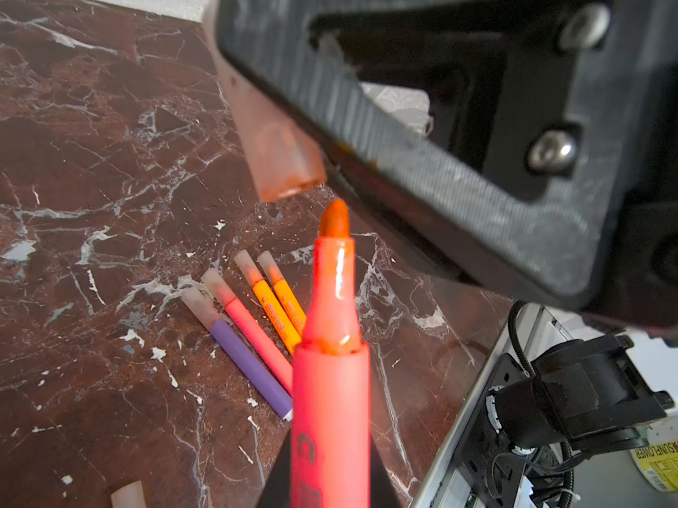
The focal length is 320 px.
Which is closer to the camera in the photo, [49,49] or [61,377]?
[61,377]

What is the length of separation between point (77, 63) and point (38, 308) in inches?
11.87

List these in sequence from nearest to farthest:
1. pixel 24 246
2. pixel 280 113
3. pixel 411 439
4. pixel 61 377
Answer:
pixel 280 113 → pixel 61 377 → pixel 24 246 → pixel 411 439

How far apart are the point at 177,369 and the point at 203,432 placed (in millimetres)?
49

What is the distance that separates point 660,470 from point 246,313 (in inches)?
23.64

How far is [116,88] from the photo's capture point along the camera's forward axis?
0.38 m

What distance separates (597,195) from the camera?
0.193ft

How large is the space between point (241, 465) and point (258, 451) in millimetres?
15

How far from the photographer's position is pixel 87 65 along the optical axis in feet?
1.23

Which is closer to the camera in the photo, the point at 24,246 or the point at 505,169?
the point at 505,169

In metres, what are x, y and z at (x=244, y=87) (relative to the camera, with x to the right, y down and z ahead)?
(-0.018, -0.029, 0.061)

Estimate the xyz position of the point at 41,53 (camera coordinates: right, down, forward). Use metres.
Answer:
(-0.330, -0.207, 0.352)

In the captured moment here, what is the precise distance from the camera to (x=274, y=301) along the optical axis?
12.01 inches

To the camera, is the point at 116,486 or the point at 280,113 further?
the point at 116,486

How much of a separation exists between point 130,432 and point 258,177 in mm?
223

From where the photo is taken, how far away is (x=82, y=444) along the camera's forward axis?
7.49 inches

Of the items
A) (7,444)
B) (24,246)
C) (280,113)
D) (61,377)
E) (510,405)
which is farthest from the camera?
(510,405)

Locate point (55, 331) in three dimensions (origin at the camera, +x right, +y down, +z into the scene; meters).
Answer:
(-0.198, 0.051, 0.216)

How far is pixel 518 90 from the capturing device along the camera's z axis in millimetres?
70

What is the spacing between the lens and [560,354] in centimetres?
30.4

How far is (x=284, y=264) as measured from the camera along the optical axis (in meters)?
0.36

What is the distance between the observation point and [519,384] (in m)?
0.35
